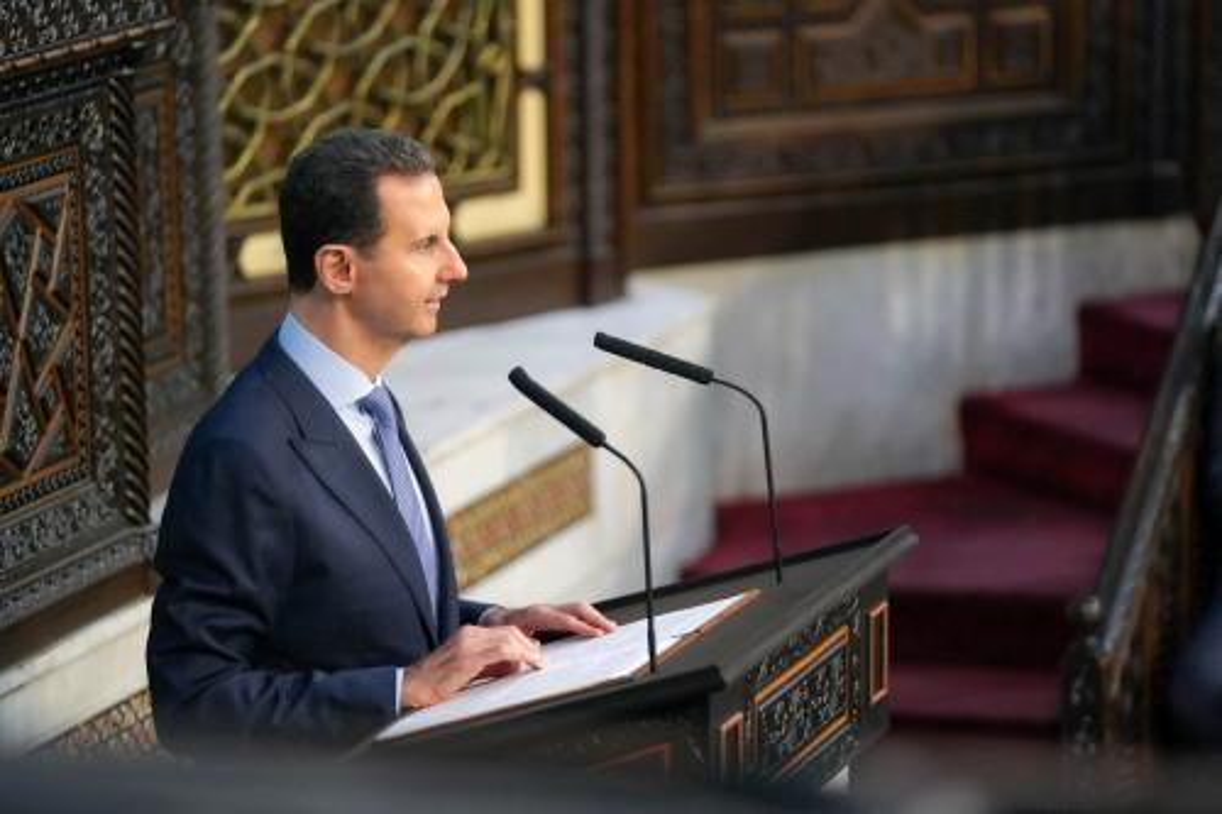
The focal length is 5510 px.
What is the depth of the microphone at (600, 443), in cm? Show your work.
Opposite edges: (510, 370), (656, 667)
True size across the view ≈ 35.2 cm
Size in pixels = √((656 - 510)² + (667 - 370)²) = 331 px
Distance from the camera = focal length · true size / size in pixels = 5510 · 35.2 / 331 = 586.0 cm
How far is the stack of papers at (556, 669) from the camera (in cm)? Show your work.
Opposite edges: (374, 739), (758, 592)
True size across the view ≈ 43.6 cm
Size in pixels = √((758 - 374)² + (739 - 592)²) = 411 px
Distance from the camera = focal length · true size / size in pixels = 5510 · 43.6 / 411 = 584.5 cm
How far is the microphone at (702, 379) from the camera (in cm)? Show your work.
Opposite edges: (593, 336), (782, 577)
True size across the view ≈ 34.7 cm
Size in pixels = √((782 - 593)² + (577 - 336)²) = 306 px
Distance from the camera = focal length · true size / size in pixels = 5510 · 34.7 / 306 = 624.8 cm
